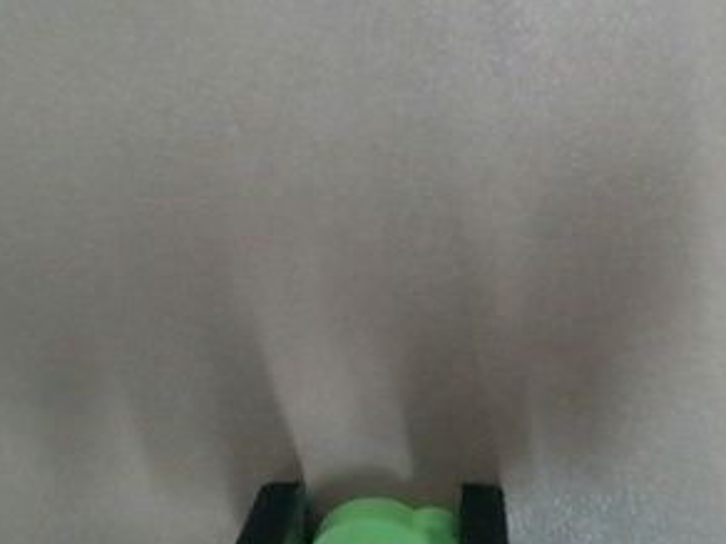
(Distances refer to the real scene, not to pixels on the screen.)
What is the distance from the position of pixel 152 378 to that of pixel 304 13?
2.49 inches

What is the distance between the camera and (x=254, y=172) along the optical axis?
15.2 cm

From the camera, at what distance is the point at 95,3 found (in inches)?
5.86

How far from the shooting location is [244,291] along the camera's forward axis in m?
0.156

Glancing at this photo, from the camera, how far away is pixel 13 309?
0.159 m

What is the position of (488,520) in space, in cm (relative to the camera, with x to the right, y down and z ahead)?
(2.0, 3.8, 15.0)

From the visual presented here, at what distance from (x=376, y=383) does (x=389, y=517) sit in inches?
0.82

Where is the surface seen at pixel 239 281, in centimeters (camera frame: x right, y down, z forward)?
(-1.9, 0.1, 15.6)

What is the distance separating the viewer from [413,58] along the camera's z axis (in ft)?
0.480

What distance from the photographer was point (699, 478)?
0.156 meters

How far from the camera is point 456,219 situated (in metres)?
0.151

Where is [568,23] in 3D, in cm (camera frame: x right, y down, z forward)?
(3.1, -3.8, 14.3)

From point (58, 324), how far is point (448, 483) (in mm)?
68

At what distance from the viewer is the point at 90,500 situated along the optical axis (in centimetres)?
16.5

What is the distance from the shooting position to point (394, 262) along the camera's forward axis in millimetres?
153

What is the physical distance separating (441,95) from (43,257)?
0.223 feet

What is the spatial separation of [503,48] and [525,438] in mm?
63
